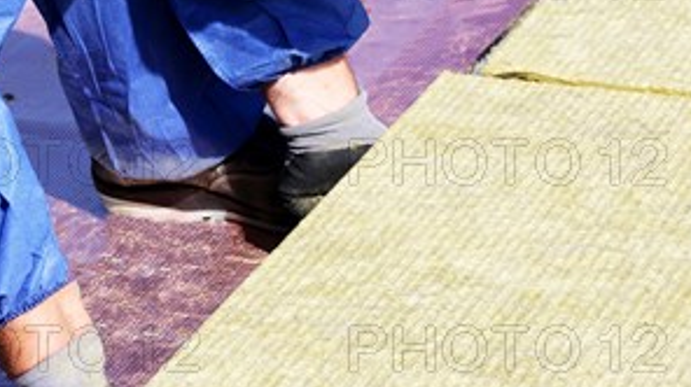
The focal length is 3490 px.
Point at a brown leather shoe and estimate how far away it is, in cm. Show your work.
Position in the image: (208, 190)
Edges: (101, 199), (278, 183)
Size in pixels = √((278 - 101)² + (199 - 183)²) = 178 px
Actual size ≈ 18.1 cm
Depth = focal length · actual size / size in pixels = 3490 · 18.1 / 178 = 354.9 cm
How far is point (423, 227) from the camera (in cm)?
288.0
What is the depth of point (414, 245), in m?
2.858
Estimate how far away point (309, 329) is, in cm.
276.5
